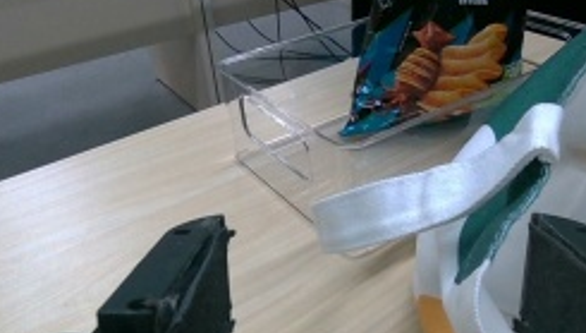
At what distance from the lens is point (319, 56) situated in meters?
0.432

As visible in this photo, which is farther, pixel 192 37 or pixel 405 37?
pixel 192 37

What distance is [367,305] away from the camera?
281 mm

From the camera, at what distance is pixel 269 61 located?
0.396m

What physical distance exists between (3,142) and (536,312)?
204.0 centimetres

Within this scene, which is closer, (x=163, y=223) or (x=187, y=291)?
(x=187, y=291)

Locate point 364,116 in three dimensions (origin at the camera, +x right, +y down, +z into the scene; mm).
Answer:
(56, -38, 403)

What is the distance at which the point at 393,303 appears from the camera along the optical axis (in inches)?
11.10

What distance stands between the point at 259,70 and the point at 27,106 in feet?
6.416

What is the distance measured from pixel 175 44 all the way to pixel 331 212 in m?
1.791

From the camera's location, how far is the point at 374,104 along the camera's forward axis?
0.395m

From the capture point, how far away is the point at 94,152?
0.442m

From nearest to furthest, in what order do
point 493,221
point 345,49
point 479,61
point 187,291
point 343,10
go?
point 187,291 < point 493,221 < point 479,61 < point 345,49 < point 343,10

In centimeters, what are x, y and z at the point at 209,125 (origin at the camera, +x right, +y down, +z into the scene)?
(-7.2, -3.5, 46.9)

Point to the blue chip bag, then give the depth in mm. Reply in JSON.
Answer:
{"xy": [434, 17], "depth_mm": 356}

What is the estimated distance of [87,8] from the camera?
1.464 meters

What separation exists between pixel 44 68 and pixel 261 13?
0.673 metres

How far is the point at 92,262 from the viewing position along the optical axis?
330 mm
